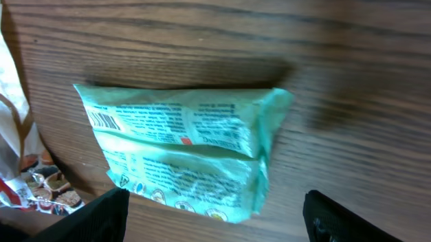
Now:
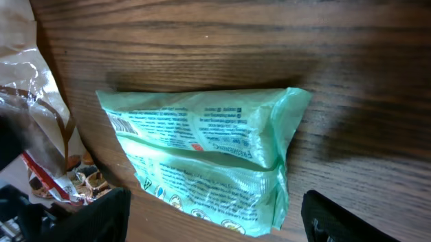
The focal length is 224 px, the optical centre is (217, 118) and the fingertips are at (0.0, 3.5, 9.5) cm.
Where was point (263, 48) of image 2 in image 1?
[252, 54]
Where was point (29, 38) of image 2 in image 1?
out of view
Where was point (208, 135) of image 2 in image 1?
[200, 128]
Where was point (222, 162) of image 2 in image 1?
[211, 154]
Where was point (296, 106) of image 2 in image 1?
[281, 104]
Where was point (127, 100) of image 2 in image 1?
[111, 95]
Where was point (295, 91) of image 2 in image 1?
[281, 91]
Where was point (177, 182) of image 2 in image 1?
[161, 176]
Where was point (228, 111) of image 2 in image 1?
[222, 107]
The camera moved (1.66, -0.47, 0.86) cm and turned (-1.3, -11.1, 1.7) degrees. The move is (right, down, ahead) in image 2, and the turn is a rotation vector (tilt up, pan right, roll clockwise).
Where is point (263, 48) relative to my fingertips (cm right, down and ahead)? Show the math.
Match in image 1: (252, 54)
Lens distortion: small
Without the rotation = (252, 54) rotated by (1.3, 11.1, -1.7) degrees = (297, 43)
Disparity in x = 297 - 263 = 34 px
Pixels from centre = 297 - 217 = 80 px
Depth = (focal length × move right - pixels from centre × move ahead) / disparity = (224 × 1.66 - 80 × 0.86) / 34 = (371.84 - 68.8) / 34 = 303.04 / 34 = 8.9 cm
Right of the camera = (x - centre x) × depth / focal length = (263 - 217) × 8.9 / 224 = 1.8 cm
Down from the camera = (y - centre y) × depth / focal length = (48 - 118) × 8.9 / 224 = -2.8 cm
From the fingertips = (right, down, depth) - fingertips = (1.8, -2.8, 8.9) - (0.0, 3.5, 9.5) = (1.8, -6.3, -0.6) cm
Between the fingers? no
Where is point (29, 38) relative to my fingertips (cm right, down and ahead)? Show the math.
Match in image 1: out of view, so can't triangulate
Depth by eye ≈ 15.5 cm
Right of the camera ≈ -13.2 cm
Down from the camera ≈ -5.7 cm
From the fingertips = (right, down, depth) - fingertips = (-13.2, -5.7, 15.5) - (0.0, 3.5, 9.5) = (-13.2, -9.2, 6.0) cm
Between the fingers? no
